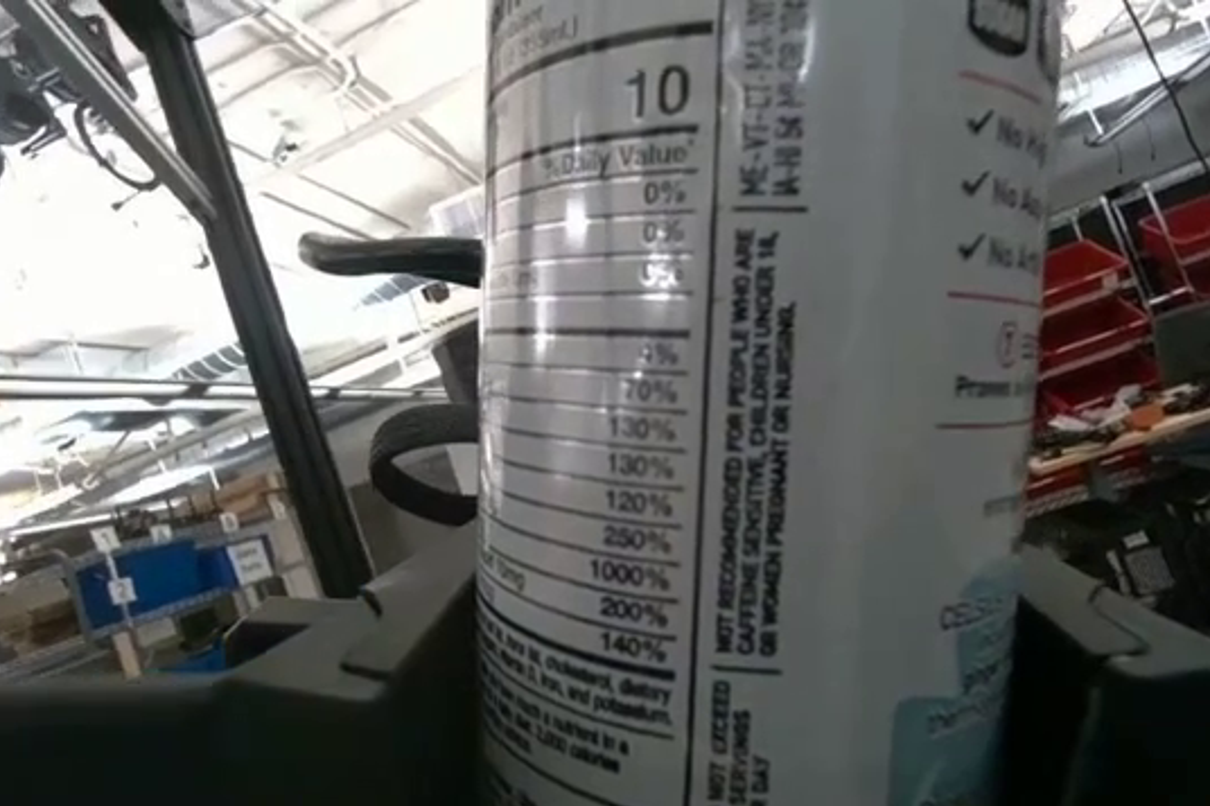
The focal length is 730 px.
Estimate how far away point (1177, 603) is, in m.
2.392
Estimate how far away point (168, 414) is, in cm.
428.9
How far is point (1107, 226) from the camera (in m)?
4.218
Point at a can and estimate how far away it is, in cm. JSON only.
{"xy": [768, 204], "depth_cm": 5.9}
